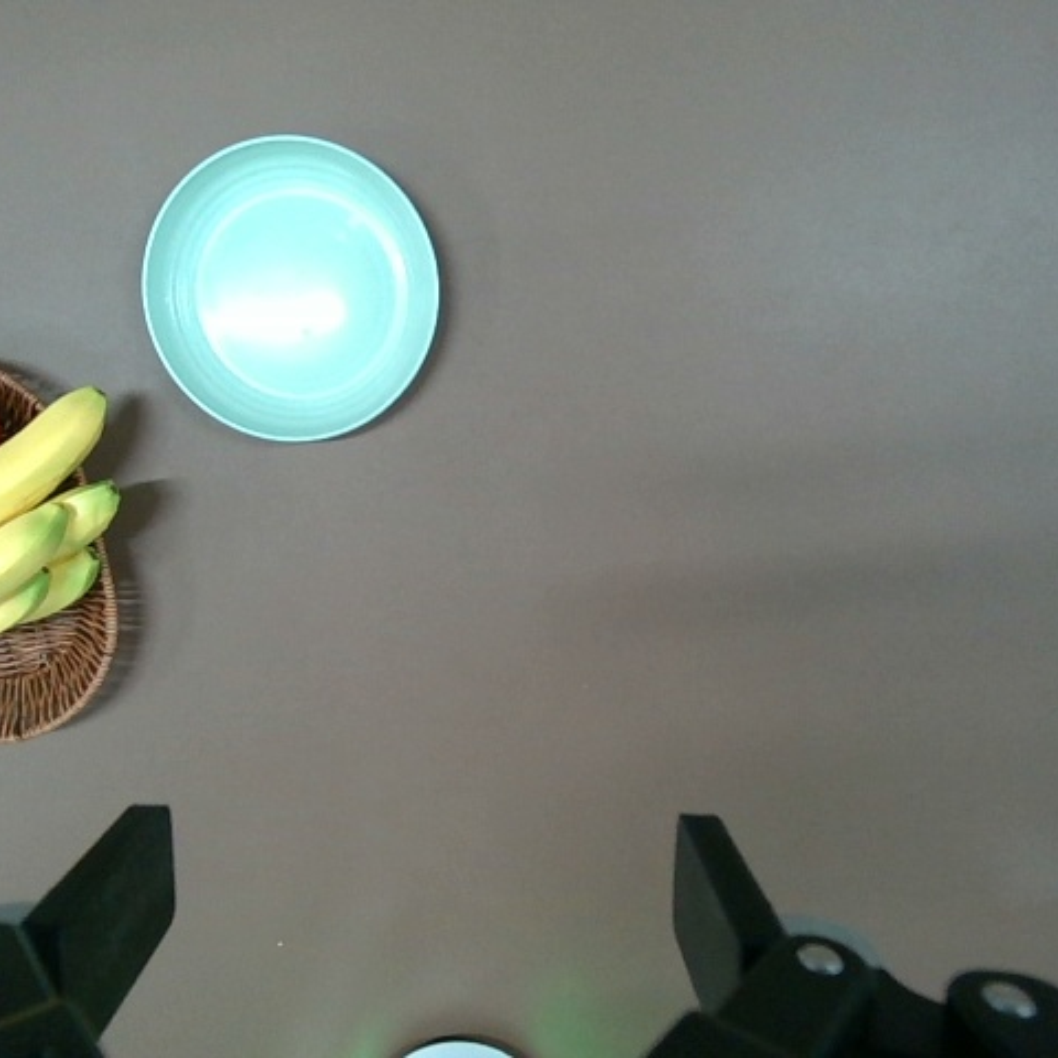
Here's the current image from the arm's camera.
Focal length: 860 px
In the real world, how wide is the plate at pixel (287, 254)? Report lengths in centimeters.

19.7 cm.

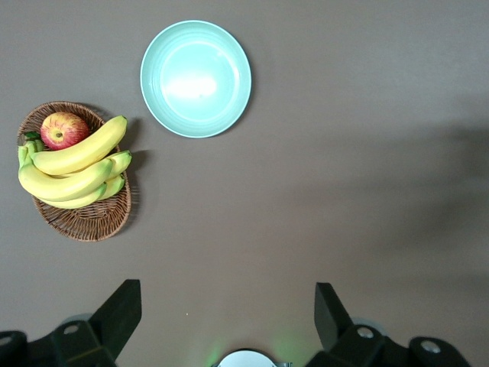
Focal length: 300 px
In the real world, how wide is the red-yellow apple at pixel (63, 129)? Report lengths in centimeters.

7.6 cm.

